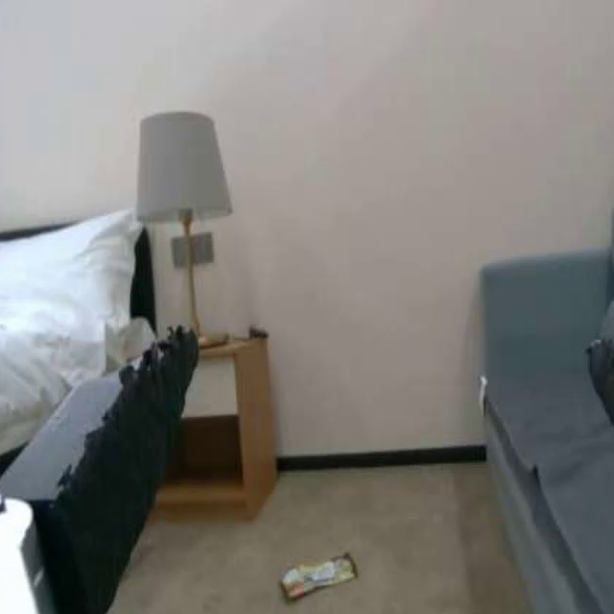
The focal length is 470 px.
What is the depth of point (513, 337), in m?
1.595
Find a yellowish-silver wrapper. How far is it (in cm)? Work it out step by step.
Position in the image: (320, 577)
Edges: (280, 588), (354, 562)
Apparent size = √((354 − 280)² + (588 − 562)²) = 78 px
Physical size ≈ 20.4 cm
Distance from the camera = focal length × physical size / apparent size = 470 × 20.4 / 78 = 122.9 cm
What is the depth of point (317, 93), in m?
1.769
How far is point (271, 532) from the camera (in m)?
1.455
